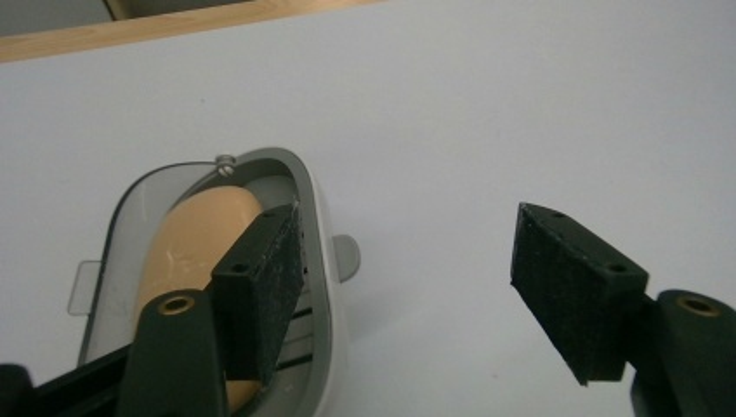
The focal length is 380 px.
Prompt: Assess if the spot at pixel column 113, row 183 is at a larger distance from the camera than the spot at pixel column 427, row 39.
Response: no

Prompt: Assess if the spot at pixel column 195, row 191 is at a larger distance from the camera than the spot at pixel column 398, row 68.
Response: no

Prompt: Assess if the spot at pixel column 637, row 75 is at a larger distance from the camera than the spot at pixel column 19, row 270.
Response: yes

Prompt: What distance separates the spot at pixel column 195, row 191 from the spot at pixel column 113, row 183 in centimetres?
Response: 8.4

